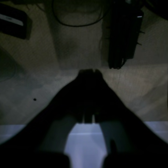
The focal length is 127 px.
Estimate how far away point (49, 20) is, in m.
0.537
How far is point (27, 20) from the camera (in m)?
0.534
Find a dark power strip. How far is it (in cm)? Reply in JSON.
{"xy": [123, 34], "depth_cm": 52.8}
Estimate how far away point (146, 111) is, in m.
1.036
